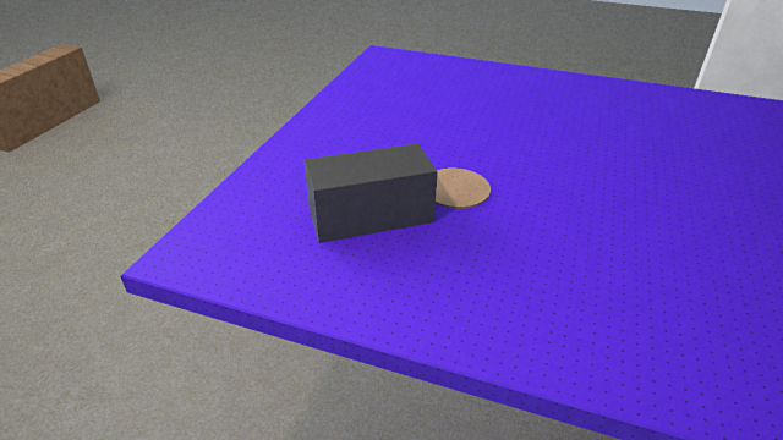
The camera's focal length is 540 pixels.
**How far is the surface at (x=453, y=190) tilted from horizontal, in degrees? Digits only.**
0

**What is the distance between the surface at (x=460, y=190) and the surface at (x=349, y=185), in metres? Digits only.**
0.19

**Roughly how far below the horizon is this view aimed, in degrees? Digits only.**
38

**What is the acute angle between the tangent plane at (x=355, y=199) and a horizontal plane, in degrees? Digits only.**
90

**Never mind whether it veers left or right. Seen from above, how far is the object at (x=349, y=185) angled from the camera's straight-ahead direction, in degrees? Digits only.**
73

